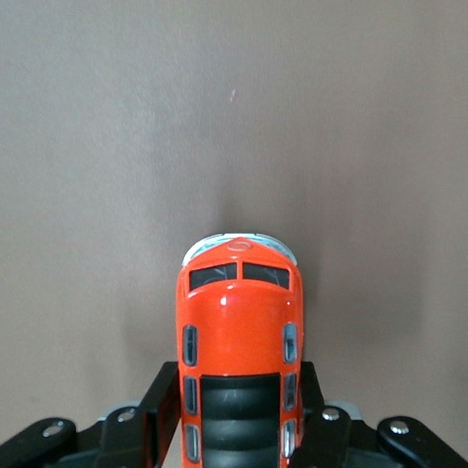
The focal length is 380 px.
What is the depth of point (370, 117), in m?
0.175
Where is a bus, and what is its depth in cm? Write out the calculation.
Position in the image: (240, 297)
Edges: (177, 350), (301, 350)
Size in pixels = 301 - 177 = 124 px
Actual size ~ 4.3 cm
Depth = focal length * actual size / size in pixels = 380 * 4.3 / 124 = 13.2 cm
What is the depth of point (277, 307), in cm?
12.6
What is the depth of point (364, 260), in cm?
18.3
